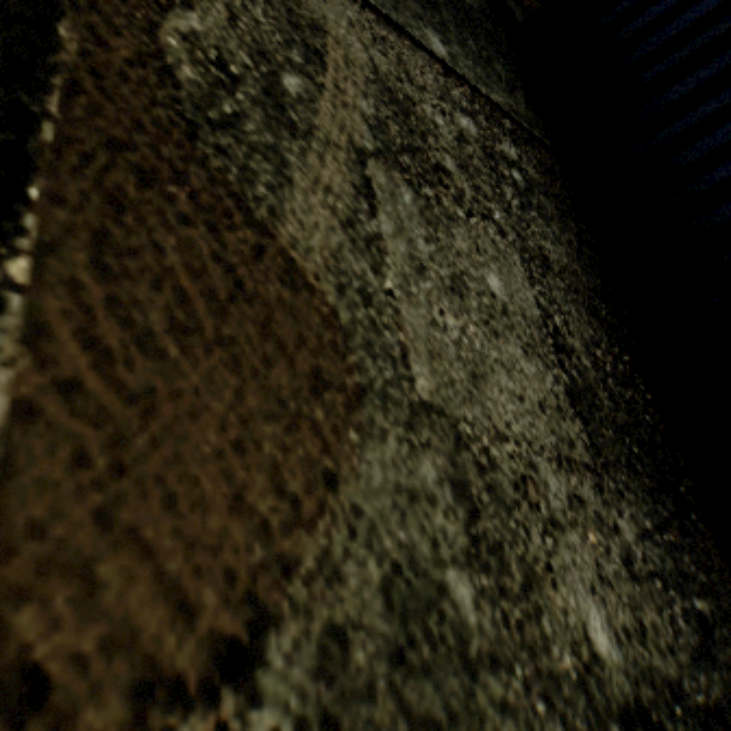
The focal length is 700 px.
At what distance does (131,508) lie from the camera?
1.66 meters

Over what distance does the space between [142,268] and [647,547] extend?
2856 millimetres

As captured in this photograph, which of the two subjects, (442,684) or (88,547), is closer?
(88,547)

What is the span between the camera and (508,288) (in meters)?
3.81

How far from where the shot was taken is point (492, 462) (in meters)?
2.93

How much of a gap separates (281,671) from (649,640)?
6.75 feet

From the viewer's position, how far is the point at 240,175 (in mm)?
2489

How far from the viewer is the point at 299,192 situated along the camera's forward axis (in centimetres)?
272

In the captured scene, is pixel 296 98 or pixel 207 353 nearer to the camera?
pixel 207 353

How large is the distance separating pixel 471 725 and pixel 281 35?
2888 millimetres

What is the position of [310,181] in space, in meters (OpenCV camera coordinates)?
(-0.23, -0.77, 2.82)

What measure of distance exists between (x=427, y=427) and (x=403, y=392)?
16 centimetres

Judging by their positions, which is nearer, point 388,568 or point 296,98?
point 388,568

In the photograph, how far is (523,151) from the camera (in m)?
5.11

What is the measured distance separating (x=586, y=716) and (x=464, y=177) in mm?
2709

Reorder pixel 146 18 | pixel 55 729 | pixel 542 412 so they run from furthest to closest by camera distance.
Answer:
1. pixel 542 412
2. pixel 146 18
3. pixel 55 729

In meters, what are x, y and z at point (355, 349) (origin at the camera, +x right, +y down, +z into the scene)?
(-0.04, -0.07, 2.57)

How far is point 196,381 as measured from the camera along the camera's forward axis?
196 cm

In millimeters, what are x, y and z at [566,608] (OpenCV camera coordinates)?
(758, 905, 2879)

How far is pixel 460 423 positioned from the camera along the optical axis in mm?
2879

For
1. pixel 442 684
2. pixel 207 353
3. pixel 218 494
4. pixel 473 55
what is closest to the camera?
pixel 218 494

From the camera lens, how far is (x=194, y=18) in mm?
2695

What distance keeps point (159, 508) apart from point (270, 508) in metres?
0.35
